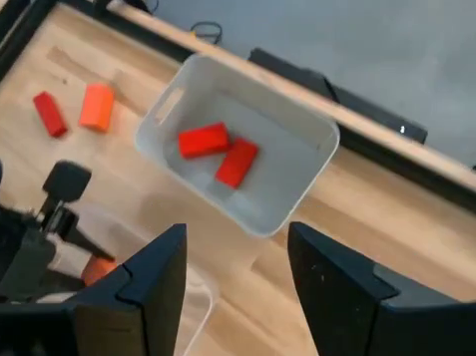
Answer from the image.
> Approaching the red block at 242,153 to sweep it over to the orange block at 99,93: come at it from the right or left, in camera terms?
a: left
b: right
b
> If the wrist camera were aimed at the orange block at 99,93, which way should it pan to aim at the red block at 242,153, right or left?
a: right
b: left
a
